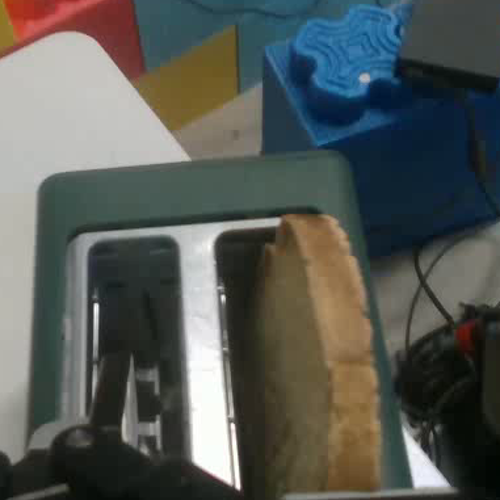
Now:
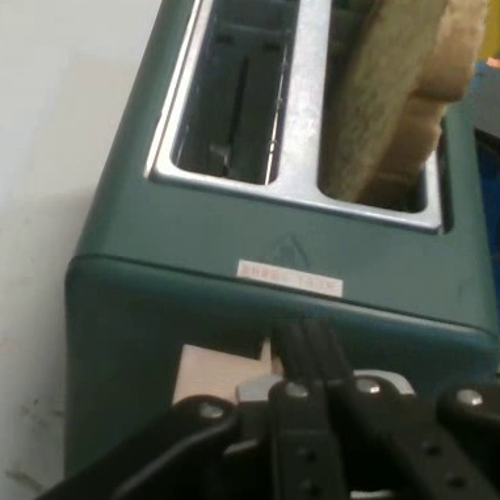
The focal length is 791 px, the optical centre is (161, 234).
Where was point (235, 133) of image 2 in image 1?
[159, 348]
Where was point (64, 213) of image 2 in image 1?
[13, 421]
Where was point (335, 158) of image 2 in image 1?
[265, 419]
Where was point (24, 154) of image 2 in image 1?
out of view
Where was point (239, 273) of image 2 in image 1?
out of view
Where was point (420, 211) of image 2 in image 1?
out of view
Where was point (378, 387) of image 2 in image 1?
out of view
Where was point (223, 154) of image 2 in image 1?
[152, 378]
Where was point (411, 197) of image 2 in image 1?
out of view
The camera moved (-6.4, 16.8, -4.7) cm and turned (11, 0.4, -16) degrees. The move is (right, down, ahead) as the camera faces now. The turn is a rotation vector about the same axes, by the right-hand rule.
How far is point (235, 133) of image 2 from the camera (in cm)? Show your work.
Match in image 1: (159, 348)
Lens distortion: small
With the camera's turn undone = (159, 348) rotated by (-11, -0.4, 16) degrees = (99, 501)
Shift in y = 501 - 133 = 368 px
Pixels from centre = 501 - 234 = 267 px
Depth = (focal length * move down - pixels from centre * move ahead) / shift = (791 * 16.8 - 267 * (-4.7)) / 368 = (13288.8 - (-1254.9)) / 368 = 14543.7 / 368 = 39.5 cm
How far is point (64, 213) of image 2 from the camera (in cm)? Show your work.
Match in image 1: (13, 421)
Lens distortion: small
With the camera's turn undone = (13, 421) rotated by (-11, -0.4, 16) degrees = (-73, 536)
Shift in y = 536 - 213 = 323 px
Pixels from centre = 536 - 234 = 302 px
Depth = (focal length * move down - pixels from centre * move ahead) / shift = (791 * 16.8 - 302 * (-4.7)) / 323 = (13288.8 - (-1419.4)) / 323 = 14708.2 / 323 = 45.5 cm
